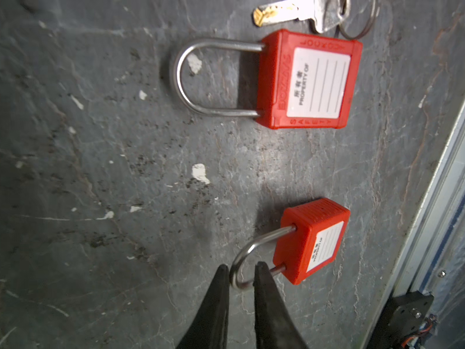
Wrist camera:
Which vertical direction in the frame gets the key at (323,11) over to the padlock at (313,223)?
down

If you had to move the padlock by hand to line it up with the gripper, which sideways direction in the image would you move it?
left

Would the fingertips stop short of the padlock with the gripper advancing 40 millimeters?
no

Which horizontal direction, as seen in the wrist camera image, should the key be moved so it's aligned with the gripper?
left

